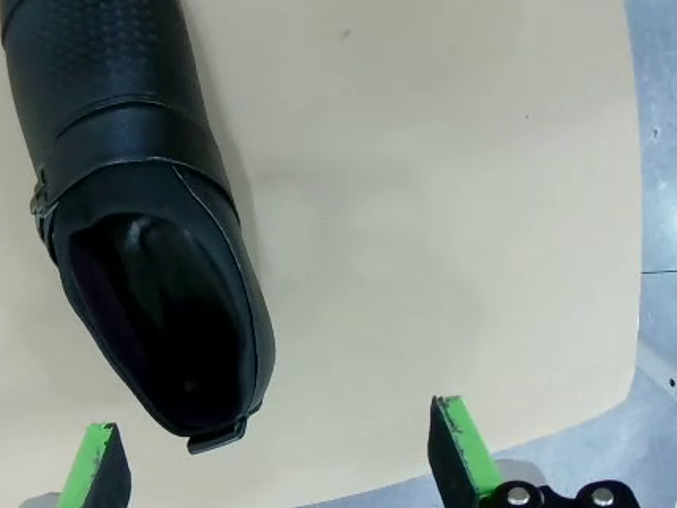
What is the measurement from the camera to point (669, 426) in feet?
5.310

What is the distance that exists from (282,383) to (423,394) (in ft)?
0.285

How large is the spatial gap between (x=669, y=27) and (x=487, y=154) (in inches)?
50.09

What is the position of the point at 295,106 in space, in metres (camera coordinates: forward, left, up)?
(0.274, 0.021, 0.072)

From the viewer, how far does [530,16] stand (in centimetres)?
27.6

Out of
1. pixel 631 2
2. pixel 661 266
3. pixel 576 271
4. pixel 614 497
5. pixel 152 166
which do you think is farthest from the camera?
pixel 661 266

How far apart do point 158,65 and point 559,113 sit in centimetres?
21.4

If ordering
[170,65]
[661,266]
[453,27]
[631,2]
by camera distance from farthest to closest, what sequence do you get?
1. [661,266]
2. [631,2]
3. [453,27]
4. [170,65]

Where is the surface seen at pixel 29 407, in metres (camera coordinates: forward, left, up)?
(0.307, 0.187, -0.096)

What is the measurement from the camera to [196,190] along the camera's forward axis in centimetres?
19.4

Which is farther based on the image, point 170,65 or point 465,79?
point 465,79

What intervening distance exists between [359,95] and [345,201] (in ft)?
0.179

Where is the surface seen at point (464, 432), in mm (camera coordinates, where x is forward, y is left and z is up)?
(121, -28, -39)

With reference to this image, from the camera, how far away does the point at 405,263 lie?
0.311 meters

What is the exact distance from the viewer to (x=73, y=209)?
0.179 metres

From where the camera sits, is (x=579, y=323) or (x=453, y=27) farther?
(x=579, y=323)

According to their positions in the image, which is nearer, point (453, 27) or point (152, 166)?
point (152, 166)

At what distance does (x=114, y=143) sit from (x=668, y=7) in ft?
4.779

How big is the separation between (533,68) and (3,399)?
363mm

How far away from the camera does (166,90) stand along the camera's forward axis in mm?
196

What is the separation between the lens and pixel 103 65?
189mm

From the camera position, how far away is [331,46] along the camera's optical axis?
26.7cm

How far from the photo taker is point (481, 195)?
0.305m
